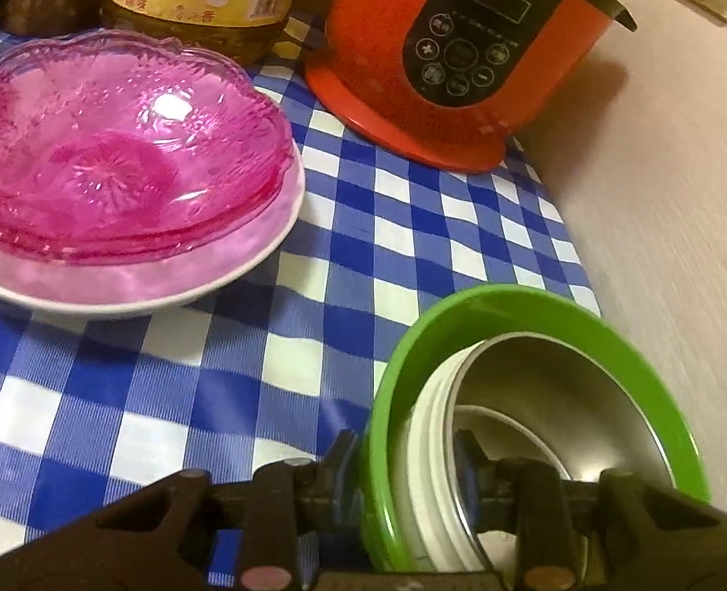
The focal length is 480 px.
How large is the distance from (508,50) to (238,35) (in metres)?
0.20

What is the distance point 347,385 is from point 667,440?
0.14 meters

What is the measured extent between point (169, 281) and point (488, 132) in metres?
0.29

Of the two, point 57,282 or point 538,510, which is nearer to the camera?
point 538,510

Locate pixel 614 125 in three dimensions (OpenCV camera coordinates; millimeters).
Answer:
(231, -164, 388)

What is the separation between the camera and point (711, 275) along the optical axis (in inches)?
10.76

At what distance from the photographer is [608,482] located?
8.8 centimetres

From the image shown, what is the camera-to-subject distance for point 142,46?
24.8 centimetres

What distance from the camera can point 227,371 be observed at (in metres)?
0.20

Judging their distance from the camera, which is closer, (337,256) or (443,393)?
(443,393)

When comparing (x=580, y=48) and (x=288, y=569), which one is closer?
(x=288, y=569)

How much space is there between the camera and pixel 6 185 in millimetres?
187

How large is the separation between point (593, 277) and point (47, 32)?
54.0 cm

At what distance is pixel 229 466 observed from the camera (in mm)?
174

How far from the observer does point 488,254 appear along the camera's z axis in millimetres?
337

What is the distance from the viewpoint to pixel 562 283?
1.160ft

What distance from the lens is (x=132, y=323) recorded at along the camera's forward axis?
19.6 centimetres

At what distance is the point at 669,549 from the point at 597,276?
1.193ft

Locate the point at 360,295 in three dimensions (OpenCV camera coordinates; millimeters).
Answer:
(-2, 0, 261)

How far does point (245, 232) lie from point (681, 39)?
404mm

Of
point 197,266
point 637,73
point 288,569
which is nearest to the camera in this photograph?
point 288,569

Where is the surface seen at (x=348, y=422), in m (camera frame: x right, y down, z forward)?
(-0.007, 0.056, 0.207)

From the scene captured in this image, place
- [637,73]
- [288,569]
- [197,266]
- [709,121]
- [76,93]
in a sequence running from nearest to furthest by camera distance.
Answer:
1. [288,569]
2. [197,266]
3. [76,93]
4. [709,121]
5. [637,73]
